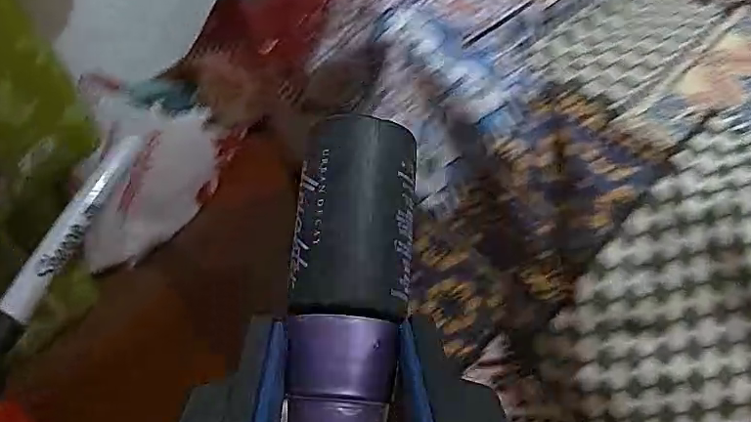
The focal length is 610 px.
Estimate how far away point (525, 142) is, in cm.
41.3
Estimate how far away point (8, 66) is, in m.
0.59
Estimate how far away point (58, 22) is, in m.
1.05
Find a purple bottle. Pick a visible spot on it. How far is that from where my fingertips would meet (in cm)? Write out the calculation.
Where the fingertips would meet: at (335, 353), depth ≈ 12.9 cm
Purple bottle: at (358, 179), depth ≈ 12.4 cm
Forward = object depth - fingertip depth = 12.4 - 12.9 = -0.5 cm
Right of the fingertips ≈ 0.5 cm
Down from the fingertips ≈ -3.8 cm
Straight-line distance = √(forward² + right² + down²) = √((-0.5)² + 0.5² + (-3.8)²) = 3.9 cm
